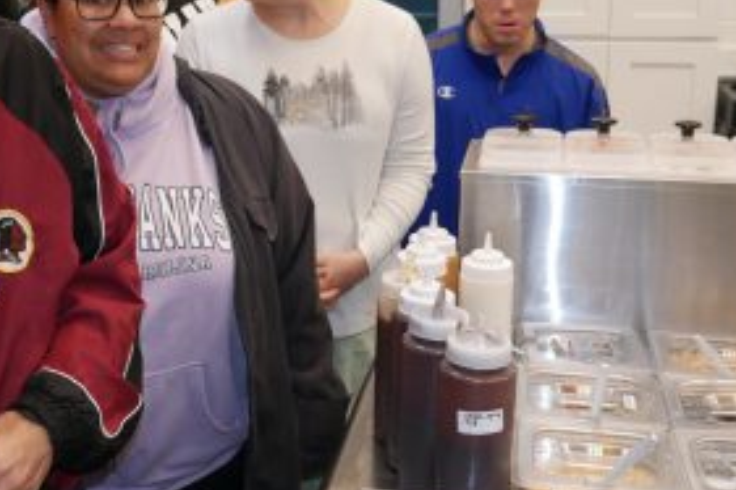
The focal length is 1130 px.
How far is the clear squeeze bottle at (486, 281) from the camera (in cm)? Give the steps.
Endpoints: (488, 233), (488, 333)
Actual size ≈ 12.3 cm
Size in pixels = 333 − 233 = 100 px
Distance = focal length × actual size / size in pixels = 1130 × 12.3 / 100 = 139.0 cm
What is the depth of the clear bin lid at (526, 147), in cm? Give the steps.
Endpoints: (480, 150), (563, 150)
Actual size ≈ 12.6 cm
Size in pixels = 563 − 480 = 83 px
Distance = focal length × actual size / size in pixels = 1130 × 12.6 / 83 = 171.5 cm
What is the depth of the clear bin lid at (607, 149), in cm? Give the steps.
Endpoints: (564, 151), (649, 151)
Actual size ≈ 12.8 cm
Size in pixels = 649 − 564 = 85 px
Distance = focal length × actual size / size in pixels = 1130 × 12.8 / 85 = 170.2 cm
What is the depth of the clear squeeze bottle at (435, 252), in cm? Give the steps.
Endpoints: (431, 213), (457, 291)
Actual size ≈ 10.5 cm
Size in pixels = √((457 − 431)² + (291 − 213)²) = 82 px
Distance = focal length × actual size / size in pixels = 1130 × 10.5 / 82 = 144.7 cm
